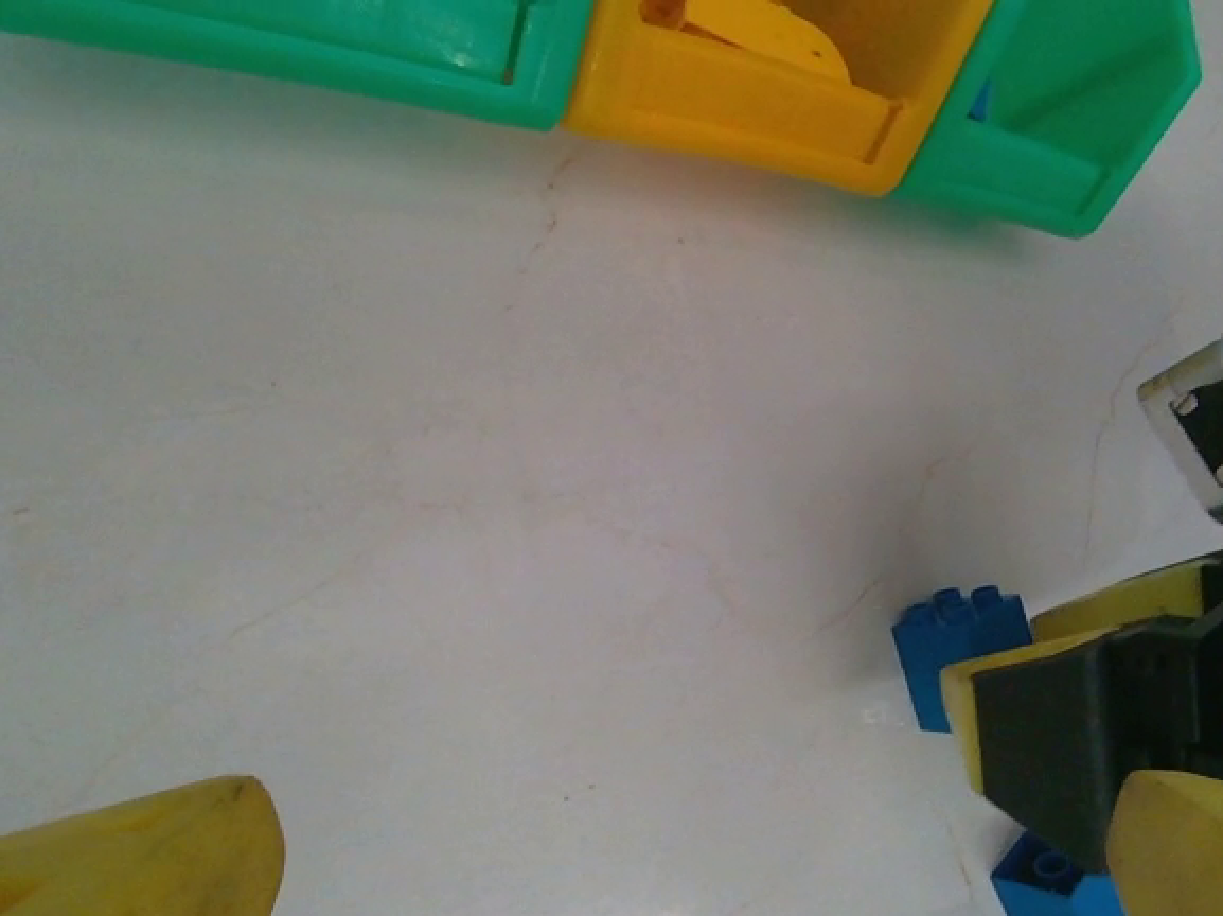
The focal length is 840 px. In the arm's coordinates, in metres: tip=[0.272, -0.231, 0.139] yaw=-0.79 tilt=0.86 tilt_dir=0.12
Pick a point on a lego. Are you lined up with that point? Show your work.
Lego: at (944, 630)
Spot straight below the gripper: (388, 745)
Error right in the picture ≈ 0.169 m
Error up in the picture ≈ 0.027 m
Picture right, in the arm's axes = (cos(yaw), sin(yaw)) = (cos(-0.79), sin(-0.79)) = (0.704, -0.710)
Picture up, in the arm's axes = (-sin(yaw), cos(yaw)) = (0.710, 0.704)
Move = error right × picture right + error up × picture up = 0.169 × (0.704, -0.710) + 0.027 × (0.710, 0.704) = (0.138, -0.101) m
Target = tip + move = (0.272, -0.231) + (0.138, -0.101) = (0.410, -0.332) m
Distance to move = √(0.138² + (-0.101)²) = 0.171 m
Lined up (within 0.02 m)? 0.171 ≥ 0.02, so no
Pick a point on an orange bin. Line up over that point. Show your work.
Orange bin: at (840, 111)
Spot straight below the gripper: (388, 745)
Error right in the picture ≈ 0.107 m
Error up in the picture ≈ 0.177 m
Picture right, in the arm's axes = (cos(yaw), sin(yaw)) = (cos(-0.79), sin(-0.79)) = (0.704, -0.710)
Picture up, in the arm's axes = (-sin(yaw), cos(yaw)) = (0.710, 0.704)
Move = error right × picture right + error up × picture up = 0.107 × (0.704, -0.710) + 0.177 × (0.710, 0.704) = (0.201, 0.049) m
Target = tip + move = (0.272, -0.231) + (0.201, 0.049) = (0.473, -0.182) m
Distance to move = √(0.201² + 0.049²) = 0.207 m
Lined up before moving (within 0.02 m)? 0.207 ≥ 0.02, so no
